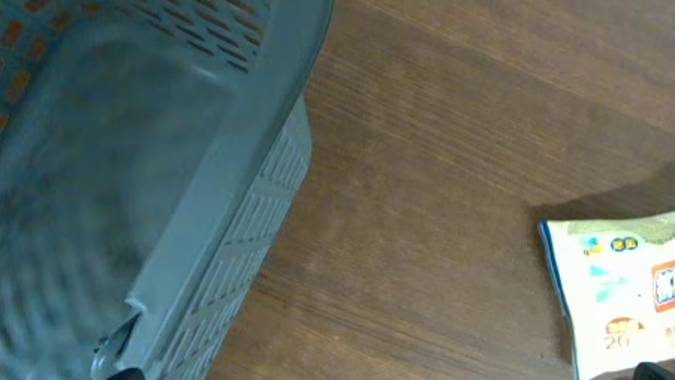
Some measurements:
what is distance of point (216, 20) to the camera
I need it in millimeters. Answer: 335 millimeters.
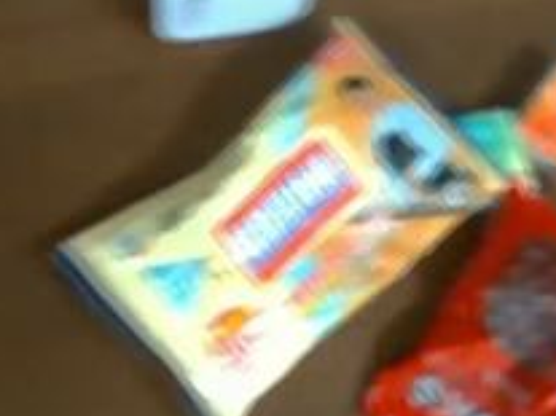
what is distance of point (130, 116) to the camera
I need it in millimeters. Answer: 522 millimeters.
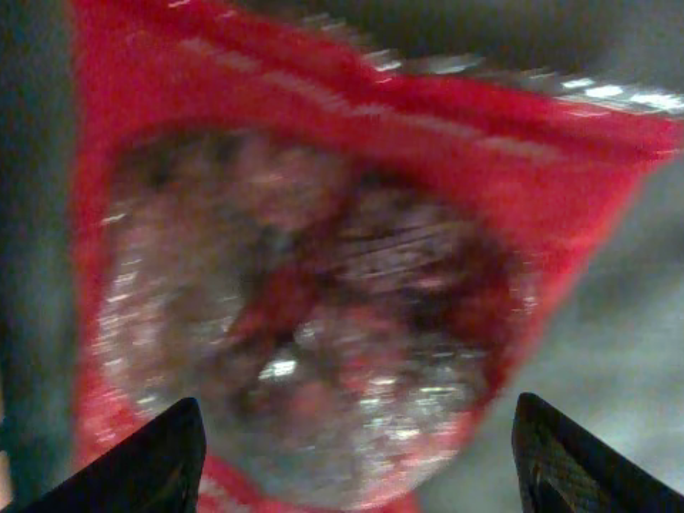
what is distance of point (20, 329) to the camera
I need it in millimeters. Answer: 143 millimeters.
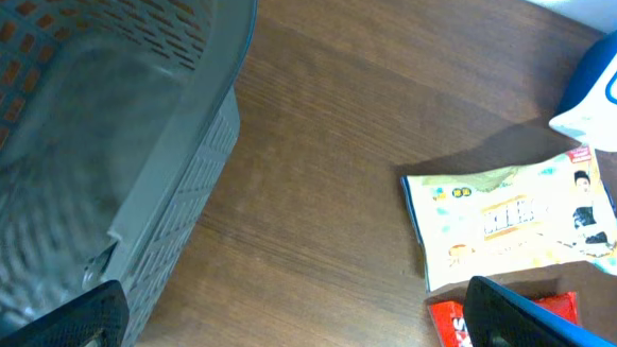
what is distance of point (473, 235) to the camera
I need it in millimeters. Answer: 397 millimeters.
